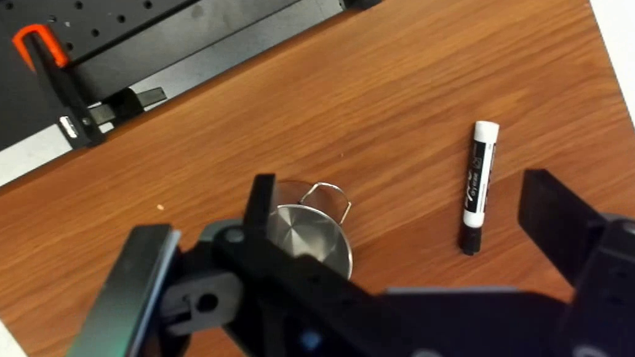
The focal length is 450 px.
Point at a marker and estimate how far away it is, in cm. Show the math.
Location: (485, 134)
Edges: (466, 254), (487, 121)
Span in the image = sqrt((487 - 466)**2 + (254 - 121)**2) = 135 px
Actual span ~ 12.3 cm
Distance from the camera = focal length * actual span / span in the image = 450 * 12.3 / 135 = 41.0 cm
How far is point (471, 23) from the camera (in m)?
0.382
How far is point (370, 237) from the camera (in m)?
0.419
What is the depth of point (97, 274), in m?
0.417
